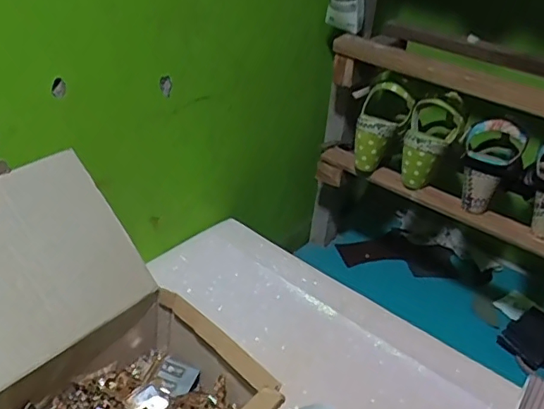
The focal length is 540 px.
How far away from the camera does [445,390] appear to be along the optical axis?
0.663m

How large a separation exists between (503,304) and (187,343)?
0.671m

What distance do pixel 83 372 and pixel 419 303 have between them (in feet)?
2.158

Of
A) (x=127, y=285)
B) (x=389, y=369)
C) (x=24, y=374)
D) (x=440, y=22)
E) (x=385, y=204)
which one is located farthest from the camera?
(x=385, y=204)

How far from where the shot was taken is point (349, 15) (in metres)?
0.860

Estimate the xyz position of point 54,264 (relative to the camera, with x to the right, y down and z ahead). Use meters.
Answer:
(-0.228, 0.062, 0.566)

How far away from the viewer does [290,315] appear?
75.0 cm

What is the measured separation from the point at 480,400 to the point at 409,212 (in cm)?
61.9

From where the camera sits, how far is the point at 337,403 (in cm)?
63.5

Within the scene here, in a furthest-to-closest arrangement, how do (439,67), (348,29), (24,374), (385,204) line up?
(385,204) → (348,29) → (439,67) → (24,374)

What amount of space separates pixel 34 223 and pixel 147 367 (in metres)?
0.221

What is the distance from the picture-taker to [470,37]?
914 millimetres

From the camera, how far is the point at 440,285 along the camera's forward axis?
106.1cm

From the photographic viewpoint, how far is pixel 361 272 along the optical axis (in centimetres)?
107.9

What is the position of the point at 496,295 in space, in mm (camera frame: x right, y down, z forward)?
(449, 181, 1079)

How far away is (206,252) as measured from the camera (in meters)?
0.828

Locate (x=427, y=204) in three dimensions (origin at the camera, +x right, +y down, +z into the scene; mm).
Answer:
(248, 1, 862)

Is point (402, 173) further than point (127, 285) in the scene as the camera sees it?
Yes

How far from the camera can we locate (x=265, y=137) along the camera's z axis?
3.285 feet

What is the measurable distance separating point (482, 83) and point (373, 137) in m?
0.179

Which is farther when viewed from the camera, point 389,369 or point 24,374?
point 389,369

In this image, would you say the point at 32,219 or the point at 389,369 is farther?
the point at 389,369

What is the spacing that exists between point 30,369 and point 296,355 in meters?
0.310
